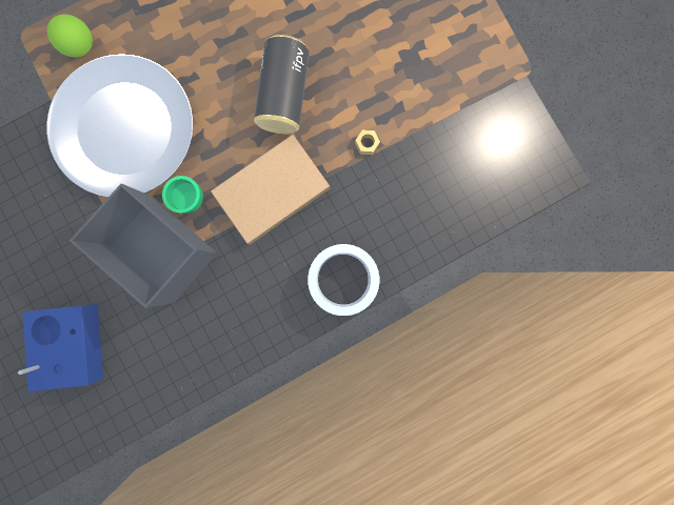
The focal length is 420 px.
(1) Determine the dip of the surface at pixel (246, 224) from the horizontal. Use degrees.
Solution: 0
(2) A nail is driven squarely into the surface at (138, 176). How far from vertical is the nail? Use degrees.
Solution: 14
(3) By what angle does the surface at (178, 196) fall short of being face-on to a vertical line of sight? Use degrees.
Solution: 1
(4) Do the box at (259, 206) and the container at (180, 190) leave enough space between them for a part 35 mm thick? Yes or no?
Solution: no
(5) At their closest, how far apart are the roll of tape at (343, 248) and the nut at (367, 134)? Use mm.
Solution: 143
